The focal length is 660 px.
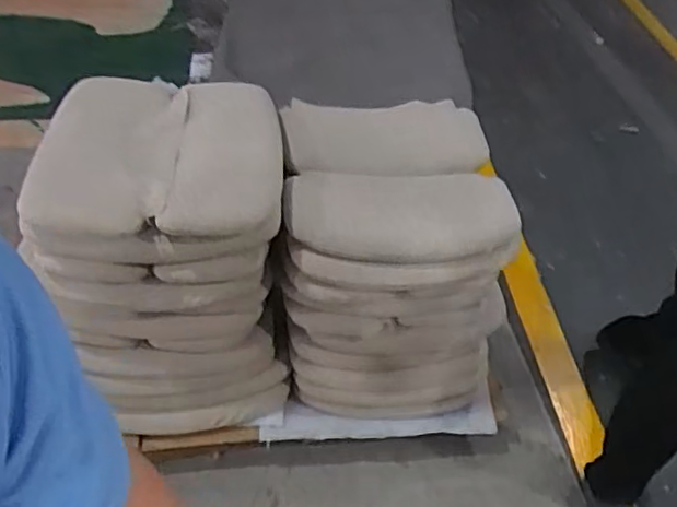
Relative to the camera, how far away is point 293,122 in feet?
4.659

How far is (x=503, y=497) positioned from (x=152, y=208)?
1050 millimetres

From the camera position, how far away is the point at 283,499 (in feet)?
4.996

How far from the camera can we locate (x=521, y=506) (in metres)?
1.541

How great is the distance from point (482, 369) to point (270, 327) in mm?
510

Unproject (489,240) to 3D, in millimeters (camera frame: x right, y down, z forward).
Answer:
(276, -23, 1216)

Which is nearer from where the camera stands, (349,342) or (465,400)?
(349,342)

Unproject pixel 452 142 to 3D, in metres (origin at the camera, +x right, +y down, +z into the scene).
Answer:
(0.249, -0.244, 1.456)

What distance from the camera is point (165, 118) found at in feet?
4.515

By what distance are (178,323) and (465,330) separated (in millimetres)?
599

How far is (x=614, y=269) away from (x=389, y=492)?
98.2 centimetres

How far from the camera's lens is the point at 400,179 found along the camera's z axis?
1.362 meters

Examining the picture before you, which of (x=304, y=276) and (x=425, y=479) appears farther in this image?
(x=425, y=479)

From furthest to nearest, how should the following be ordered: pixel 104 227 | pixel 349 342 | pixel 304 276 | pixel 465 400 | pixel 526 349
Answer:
pixel 526 349 > pixel 465 400 > pixel 349 342 > pixel 304 276 > pixel 104 227

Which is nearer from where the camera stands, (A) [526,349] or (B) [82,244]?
(B) [82,244]

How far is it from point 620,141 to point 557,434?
1.394 m

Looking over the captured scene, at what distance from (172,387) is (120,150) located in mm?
509

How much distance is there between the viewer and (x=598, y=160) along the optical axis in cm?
253.7

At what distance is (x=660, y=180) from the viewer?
7.419 feet

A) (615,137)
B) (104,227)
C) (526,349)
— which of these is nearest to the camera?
(104,227)

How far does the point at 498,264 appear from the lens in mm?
1260

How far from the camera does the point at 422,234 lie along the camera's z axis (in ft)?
4.101

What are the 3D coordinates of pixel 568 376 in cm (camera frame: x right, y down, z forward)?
(65.0, 34.8, 187.9)
